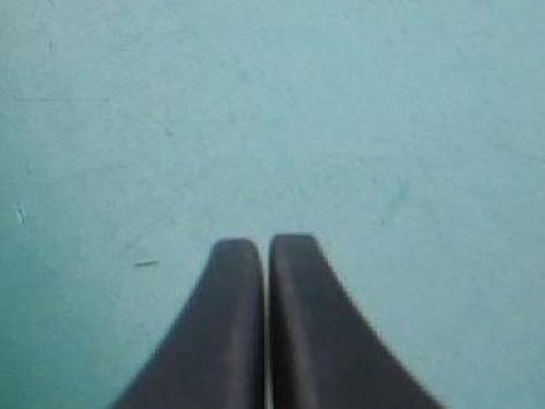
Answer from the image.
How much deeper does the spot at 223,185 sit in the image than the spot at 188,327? Approximately 26.0 cm
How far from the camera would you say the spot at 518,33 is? Approximately 38.5 cm
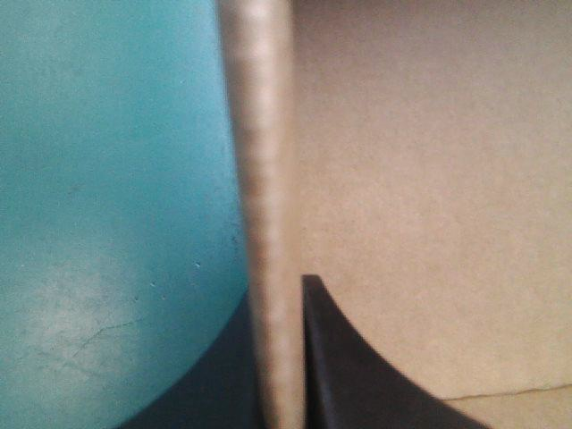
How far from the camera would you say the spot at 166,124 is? Approximately 29.4 cm
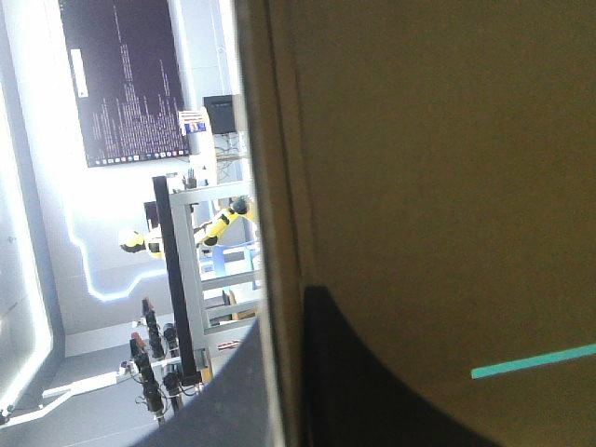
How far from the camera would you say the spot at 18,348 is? Approximately 386.1 cm
